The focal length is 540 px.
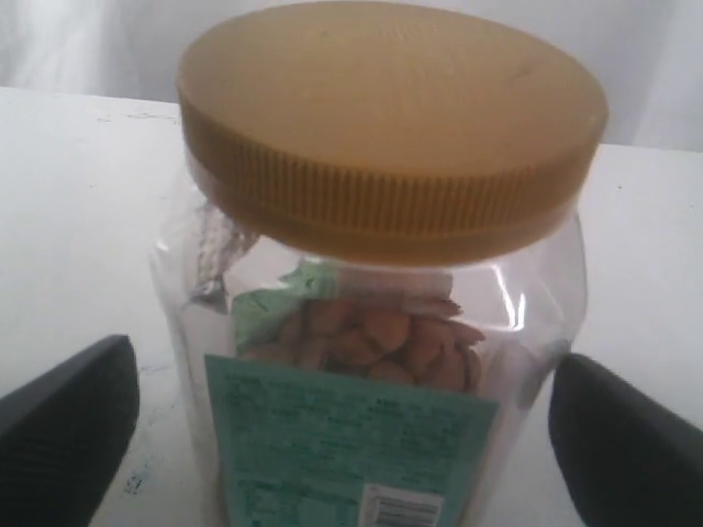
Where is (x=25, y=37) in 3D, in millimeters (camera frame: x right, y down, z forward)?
(-291, -181, 490)

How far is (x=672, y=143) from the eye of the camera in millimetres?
490

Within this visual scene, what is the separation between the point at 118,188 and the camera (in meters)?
0.351

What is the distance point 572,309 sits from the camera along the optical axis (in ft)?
0.859

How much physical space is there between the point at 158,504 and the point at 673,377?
0.221 metres

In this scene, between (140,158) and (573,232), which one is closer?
(573,232)

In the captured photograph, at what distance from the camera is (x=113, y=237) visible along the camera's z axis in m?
0.311

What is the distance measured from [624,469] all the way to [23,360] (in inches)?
9.56

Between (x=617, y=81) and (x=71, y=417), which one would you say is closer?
(x=71, y=417)

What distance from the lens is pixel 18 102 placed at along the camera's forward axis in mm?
448

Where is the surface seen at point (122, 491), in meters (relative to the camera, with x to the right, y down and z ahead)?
(-0.040, 0.044, 0.095)

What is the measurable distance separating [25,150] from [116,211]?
112mm

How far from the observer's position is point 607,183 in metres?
0.372

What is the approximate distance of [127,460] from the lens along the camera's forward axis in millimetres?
96

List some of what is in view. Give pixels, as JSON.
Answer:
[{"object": "gold-lidded clear jar", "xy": [385, 220]}]

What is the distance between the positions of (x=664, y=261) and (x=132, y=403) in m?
0.303

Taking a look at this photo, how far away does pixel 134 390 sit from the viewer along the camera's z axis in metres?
0.097

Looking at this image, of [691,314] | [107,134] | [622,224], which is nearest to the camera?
[691,314]
